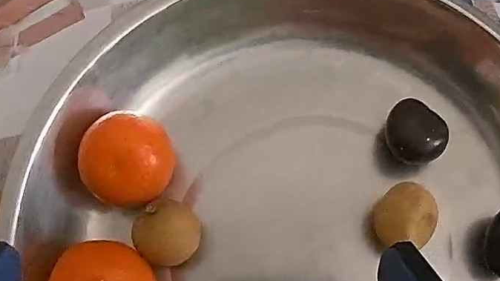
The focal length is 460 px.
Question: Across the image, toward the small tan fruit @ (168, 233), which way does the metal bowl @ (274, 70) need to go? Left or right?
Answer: Left.

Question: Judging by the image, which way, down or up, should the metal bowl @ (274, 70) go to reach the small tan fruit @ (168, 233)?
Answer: Down.

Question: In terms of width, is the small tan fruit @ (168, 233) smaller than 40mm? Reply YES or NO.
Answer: YES.

